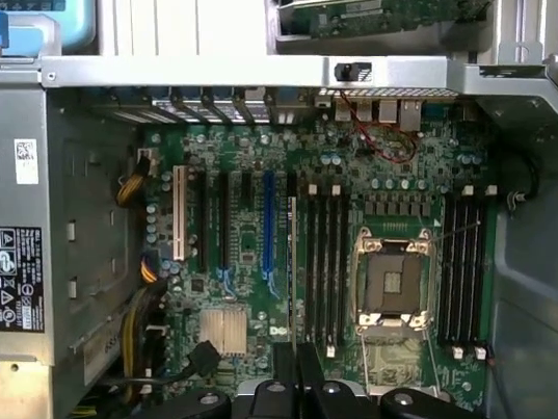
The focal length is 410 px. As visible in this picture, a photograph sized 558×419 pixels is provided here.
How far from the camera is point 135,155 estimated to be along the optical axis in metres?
0.369

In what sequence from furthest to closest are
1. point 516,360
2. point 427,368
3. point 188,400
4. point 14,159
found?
1. point 427,368
2. point 516,360
3. point 14,159
4. point 188,400

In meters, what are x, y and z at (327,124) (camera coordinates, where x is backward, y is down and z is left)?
(-0.371, -0.077, -0.044)

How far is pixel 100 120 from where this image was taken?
0.962 feet

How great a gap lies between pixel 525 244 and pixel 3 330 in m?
0.385

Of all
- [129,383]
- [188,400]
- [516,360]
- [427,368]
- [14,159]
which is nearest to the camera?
[188,400]

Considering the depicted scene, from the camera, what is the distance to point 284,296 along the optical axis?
388 millimetres

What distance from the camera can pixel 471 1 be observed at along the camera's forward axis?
0.310 m

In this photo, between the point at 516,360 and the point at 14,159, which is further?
the point at 516,360

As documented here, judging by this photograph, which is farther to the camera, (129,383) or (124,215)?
(124,215)

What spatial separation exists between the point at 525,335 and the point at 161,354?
314 mm

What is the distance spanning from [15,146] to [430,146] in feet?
1.063

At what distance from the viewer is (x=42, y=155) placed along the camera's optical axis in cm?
22.8

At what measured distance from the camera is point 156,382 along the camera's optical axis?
32.3cm

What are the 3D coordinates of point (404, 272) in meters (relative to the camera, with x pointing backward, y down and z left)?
(-0.383, 0.059, -0.116)

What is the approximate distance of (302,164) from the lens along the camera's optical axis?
1.234 feet

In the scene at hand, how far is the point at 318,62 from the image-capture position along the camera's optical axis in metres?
0.219

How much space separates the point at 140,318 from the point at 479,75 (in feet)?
0.915

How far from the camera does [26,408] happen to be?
0.244 meters

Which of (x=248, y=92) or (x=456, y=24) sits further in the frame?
(x=456, y=24)

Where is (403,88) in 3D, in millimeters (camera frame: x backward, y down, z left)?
(-230, -68, -70)

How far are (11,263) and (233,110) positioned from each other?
0.560 feet

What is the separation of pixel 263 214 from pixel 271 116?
3.69 inches
